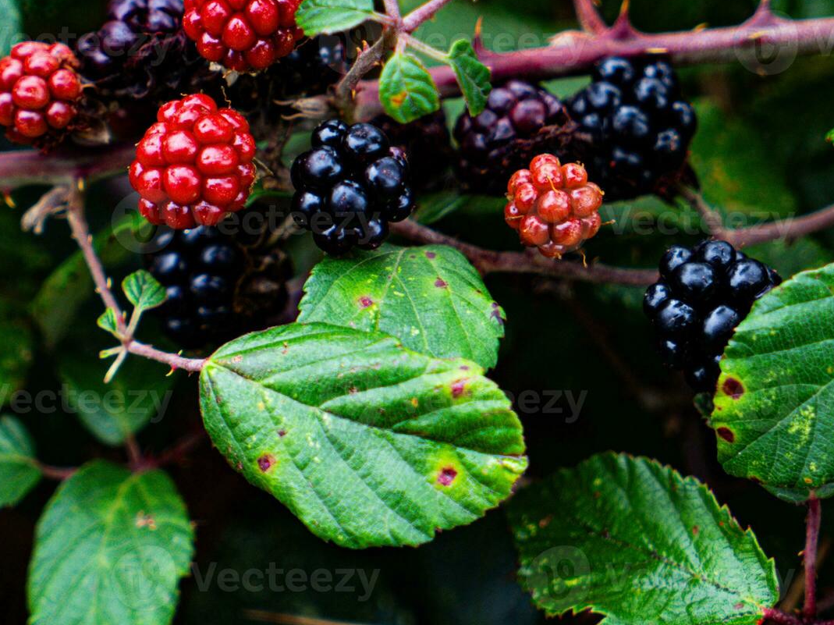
I'm wondering how far the small green leaflet seen at [360, 431] is from the ripe black blackberry seen at [703, 305].
A. 4.8 cm
B. 8.3 cm
Answer: A.
The ripe black blackberry seen at [703, 305] — depth?
A. 13.4 cm
B. 29.5 cm
Answer: A.
How wide do my fingers need to spread to hold the small green leaflet seen at [360, 431]?
A. 1.4 cm
B. 2.7 cm
C. 5.1 cm
Answer: B.
Give me the longest visible dimension of the small green leaflet seen at [360, 431].
A. 1.3 cm
B. 2.8 cm
C. 4.2 cm
D. 1.9 cm
Answer: C.
Planning a pinch grasp on the ripe black blackberry seen at [703, 305]: how wide is it?
A. 1.3 cm
B. 2.4 cm
Answer: A.
Looking at the unripe red blackberry seen at [193, 164], how wide is it?
Answer: 1.7 cm.
